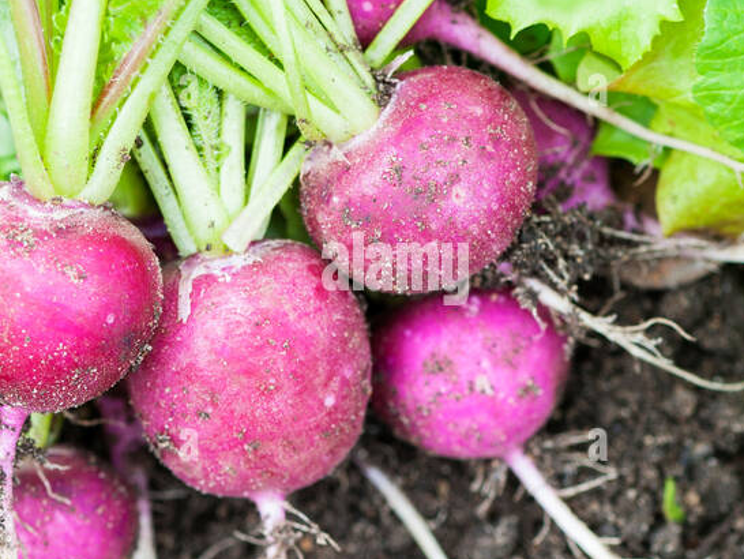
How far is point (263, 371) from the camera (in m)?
0.39
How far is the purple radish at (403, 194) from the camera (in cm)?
39.1
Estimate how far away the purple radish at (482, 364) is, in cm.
41.1
